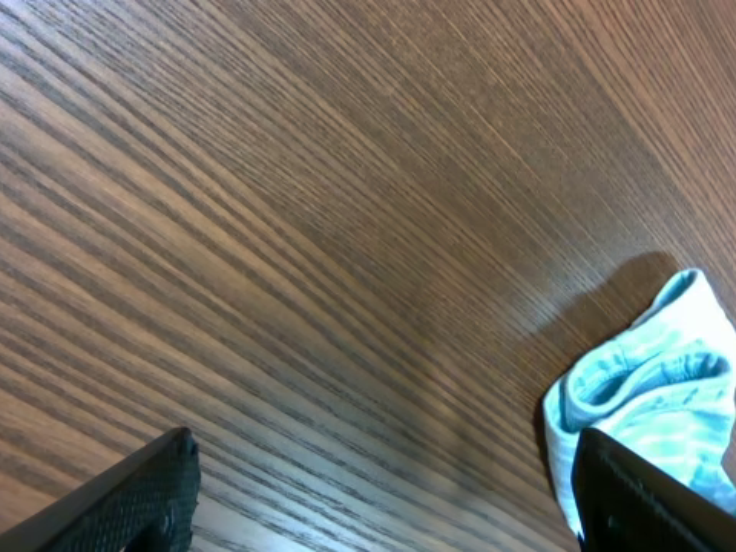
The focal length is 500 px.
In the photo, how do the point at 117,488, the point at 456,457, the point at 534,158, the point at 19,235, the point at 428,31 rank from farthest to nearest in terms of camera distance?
the point at 456,457, the point at 534,158, the point at 428,31, the point at 19,235, the point at 117,488

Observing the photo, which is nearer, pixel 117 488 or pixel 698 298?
pixel 117 488

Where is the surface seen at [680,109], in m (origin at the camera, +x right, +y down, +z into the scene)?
(0.136, -0.072, 0.209)

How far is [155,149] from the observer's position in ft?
0.487

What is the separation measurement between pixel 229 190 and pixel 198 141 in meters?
0.017

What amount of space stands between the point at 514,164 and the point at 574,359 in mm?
95

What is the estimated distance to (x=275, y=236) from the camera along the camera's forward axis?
166 mm

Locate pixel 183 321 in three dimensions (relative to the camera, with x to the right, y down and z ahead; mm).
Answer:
(-59, 15, 162)

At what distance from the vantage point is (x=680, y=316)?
0.747ft

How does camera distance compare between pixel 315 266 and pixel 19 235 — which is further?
pixel 315 266

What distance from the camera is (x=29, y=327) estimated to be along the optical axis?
149 millimetres

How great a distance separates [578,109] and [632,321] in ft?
0.338

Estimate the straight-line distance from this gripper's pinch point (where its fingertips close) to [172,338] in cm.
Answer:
9.6

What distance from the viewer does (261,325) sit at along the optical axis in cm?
17.1

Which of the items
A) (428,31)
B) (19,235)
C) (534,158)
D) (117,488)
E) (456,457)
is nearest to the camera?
(117,488)

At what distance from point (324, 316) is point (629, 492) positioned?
0.395 feet

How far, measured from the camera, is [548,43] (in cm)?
18.1

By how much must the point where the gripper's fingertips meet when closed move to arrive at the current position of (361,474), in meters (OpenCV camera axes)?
(-0.006, 0.046, 0.104)

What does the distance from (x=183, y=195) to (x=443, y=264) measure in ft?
0.308

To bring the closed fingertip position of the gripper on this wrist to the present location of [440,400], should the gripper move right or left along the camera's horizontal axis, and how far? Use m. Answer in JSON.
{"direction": "right", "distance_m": 0.027}

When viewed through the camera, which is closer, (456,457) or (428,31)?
(428,31)

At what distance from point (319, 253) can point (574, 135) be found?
0.367ft

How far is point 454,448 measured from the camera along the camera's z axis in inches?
8.33

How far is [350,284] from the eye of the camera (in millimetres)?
178

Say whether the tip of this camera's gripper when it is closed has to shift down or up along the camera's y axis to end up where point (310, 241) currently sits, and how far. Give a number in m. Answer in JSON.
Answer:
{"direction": "up", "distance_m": 0.046}

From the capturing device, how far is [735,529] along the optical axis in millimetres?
57

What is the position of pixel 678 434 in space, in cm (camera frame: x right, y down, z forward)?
(15.5, 7.9, 24.0)
